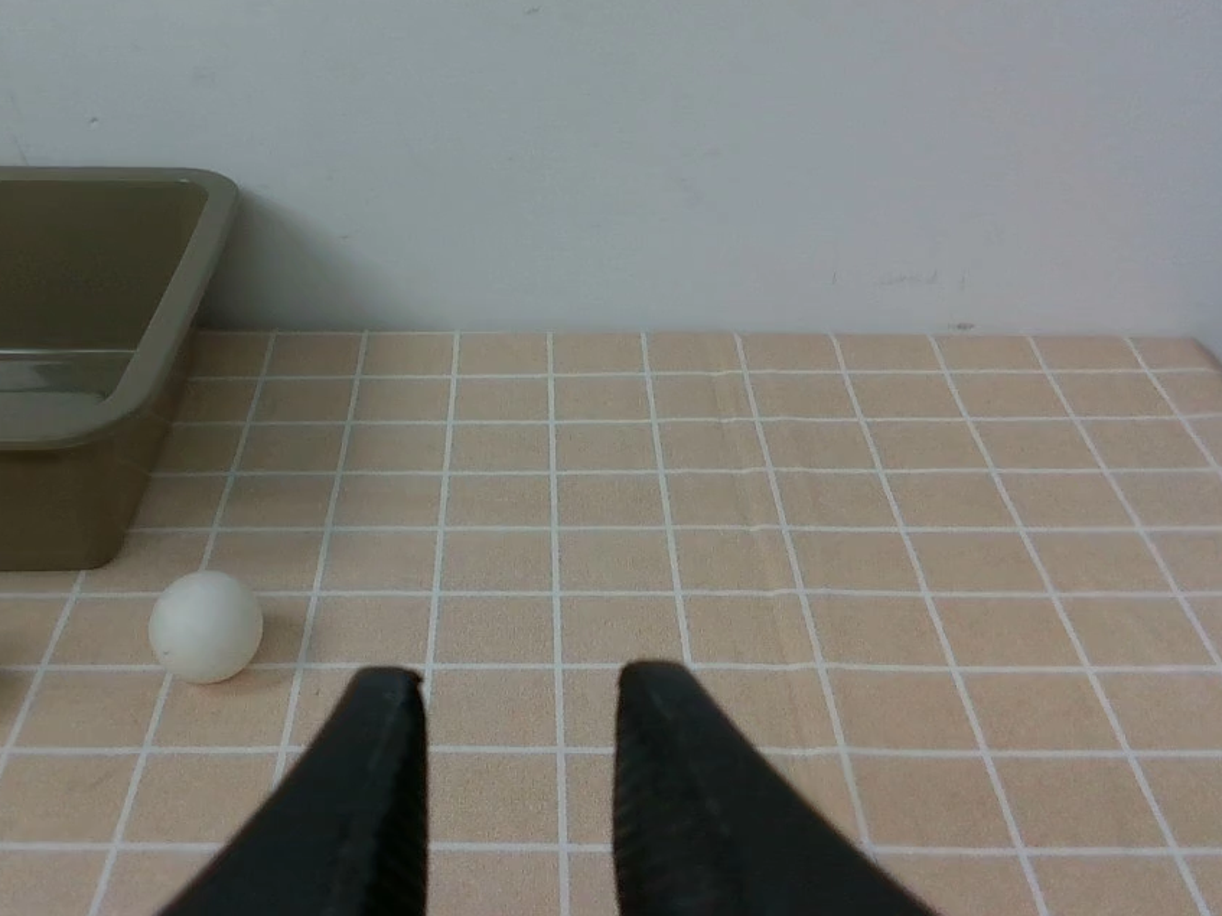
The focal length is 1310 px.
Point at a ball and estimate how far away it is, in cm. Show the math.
Location: (204, 618)
Edges: (180, 677), (231, 577)
Size in pixels = √((231 − 180)² + (677 − 577)²) = 112 px
True size ≈ 4.0 cm
Depth = focal length × true size / size in pixels = 1310 × 4.0 / 112 = 46.8 cm
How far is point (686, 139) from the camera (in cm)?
62.7
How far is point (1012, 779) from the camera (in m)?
0.442
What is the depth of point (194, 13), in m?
0.607
